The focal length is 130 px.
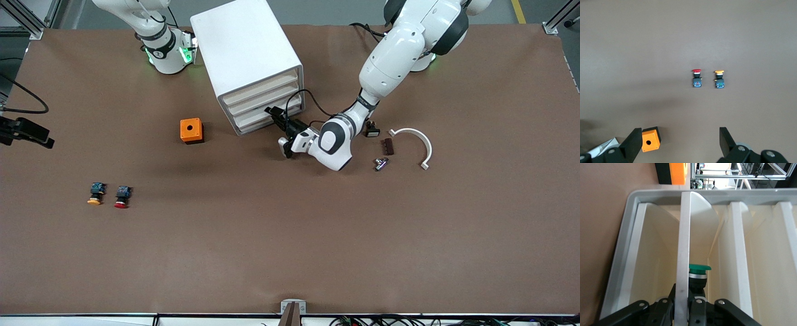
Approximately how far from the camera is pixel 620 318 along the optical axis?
0.303 ft

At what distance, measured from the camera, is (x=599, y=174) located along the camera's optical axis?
13.4cm

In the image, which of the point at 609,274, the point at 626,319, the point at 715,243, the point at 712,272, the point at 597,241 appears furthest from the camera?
the point at 712,272

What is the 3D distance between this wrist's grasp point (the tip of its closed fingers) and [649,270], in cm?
7.4

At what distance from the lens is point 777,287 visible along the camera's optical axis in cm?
17.7

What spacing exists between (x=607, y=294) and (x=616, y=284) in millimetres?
13

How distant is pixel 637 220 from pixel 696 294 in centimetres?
13.5

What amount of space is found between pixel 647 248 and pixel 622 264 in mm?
49

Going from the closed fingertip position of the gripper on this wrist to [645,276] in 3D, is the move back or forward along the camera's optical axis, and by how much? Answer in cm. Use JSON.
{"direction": "forward", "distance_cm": 2.8}

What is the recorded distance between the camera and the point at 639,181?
8.64 inches

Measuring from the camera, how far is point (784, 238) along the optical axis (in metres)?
0.170

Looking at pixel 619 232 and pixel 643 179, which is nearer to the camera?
pixel 619 232

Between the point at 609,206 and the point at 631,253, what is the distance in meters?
0.061

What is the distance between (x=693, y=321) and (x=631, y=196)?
177 millimetres

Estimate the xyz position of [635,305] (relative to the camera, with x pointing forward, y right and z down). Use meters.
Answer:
(0.108, -0.045, 0.049)

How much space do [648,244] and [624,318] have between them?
121 millimetres

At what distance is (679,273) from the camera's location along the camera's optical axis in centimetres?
13.4

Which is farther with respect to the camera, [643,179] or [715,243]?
[715,243]

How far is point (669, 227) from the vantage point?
9.91 inches

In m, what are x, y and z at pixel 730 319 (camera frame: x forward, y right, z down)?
(0.095, 0.030, 0.053)

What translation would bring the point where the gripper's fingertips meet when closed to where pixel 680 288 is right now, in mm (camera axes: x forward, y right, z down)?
(-35, 1, -20)

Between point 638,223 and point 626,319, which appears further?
point 638,223

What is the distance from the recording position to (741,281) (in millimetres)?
145

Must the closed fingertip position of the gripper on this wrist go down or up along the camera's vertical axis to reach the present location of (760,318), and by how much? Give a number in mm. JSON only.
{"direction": "down", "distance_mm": 55}

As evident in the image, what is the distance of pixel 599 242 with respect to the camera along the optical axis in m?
0.138

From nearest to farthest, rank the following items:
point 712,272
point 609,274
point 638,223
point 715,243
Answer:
point 609,274 → point 638,223 → point 715,243 → point 712,272

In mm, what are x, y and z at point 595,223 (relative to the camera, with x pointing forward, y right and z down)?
(132, -95, -22)
